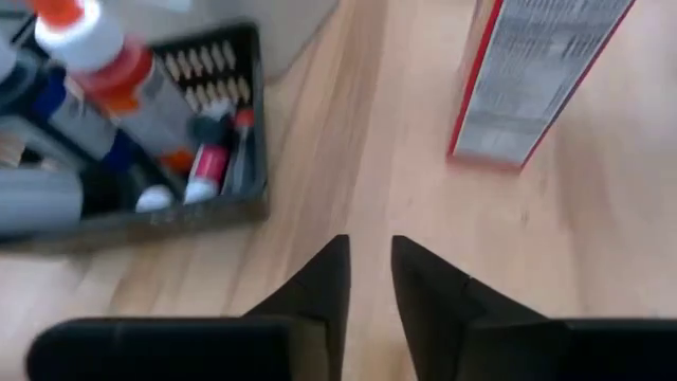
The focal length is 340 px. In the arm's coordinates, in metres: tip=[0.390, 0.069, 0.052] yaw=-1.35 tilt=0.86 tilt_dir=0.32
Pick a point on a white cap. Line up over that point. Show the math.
White cap: at (83, 46)
Going straight down, the gripper lands at: (377, 295)
Gap right in the image ≈ -0.111 m
Gap up in the image ≈ 0.081 m
Image right, in the arm's axes = (cos(yaw), sin(yaw)) = (cos(-1.35), sin(-1.35)) = (0.219, -0.976)
Image up, in the arm's axes = (-sin(yaw), cos(yaw)) = (0.976, 0.219)
Move = gap right × image right + gap up × image up = -0.111 × (0.219, -0.976) + 0.081 × (0.976, 0.219) = (0.055, 0.126) m
Goal = tip + move = (0.390, 0.069) + (0.055, 0.126) = (0.445, 0.195) m
Length of the move = √(0.055² + 0.126²) = 0.137 m
Lined up already (within 0.02 m)? 0.137 ≥ 0.02, so no
